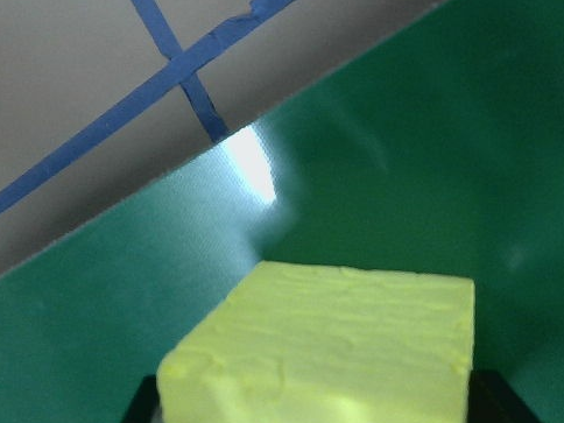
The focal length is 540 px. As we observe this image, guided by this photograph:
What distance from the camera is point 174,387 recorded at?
12.2 centimetres

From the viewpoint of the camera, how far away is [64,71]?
25.8cm

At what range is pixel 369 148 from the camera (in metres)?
0.14

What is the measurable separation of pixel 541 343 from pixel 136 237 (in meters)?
0.12

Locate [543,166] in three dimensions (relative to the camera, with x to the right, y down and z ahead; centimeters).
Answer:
(6.4, -1.1, 13.3)

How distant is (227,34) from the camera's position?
0.22m

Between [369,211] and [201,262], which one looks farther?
[201,262]

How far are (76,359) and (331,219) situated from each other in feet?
0.40

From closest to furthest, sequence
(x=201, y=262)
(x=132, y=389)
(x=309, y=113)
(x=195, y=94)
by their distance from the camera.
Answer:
(x=309, y=113) → (x=201, y=262) → (x=132, y=389) → (x=195, y=94)

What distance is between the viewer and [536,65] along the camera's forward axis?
0.12 metres

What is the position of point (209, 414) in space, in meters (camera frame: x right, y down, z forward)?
(-0.016, 0.045, 0.122)

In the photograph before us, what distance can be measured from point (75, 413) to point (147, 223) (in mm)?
99

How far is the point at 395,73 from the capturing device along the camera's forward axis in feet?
0.44

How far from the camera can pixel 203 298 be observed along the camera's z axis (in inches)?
6.97

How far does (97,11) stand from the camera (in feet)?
0.79

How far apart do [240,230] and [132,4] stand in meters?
0.13

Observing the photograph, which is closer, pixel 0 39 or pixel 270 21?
pixel 270 21

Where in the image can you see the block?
(333, 381)
